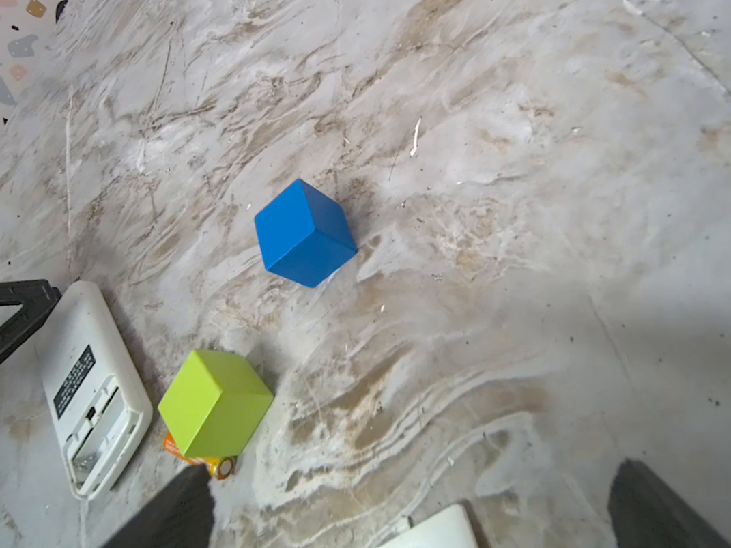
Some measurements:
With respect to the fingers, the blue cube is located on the left.
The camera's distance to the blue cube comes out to 0.194 metres.
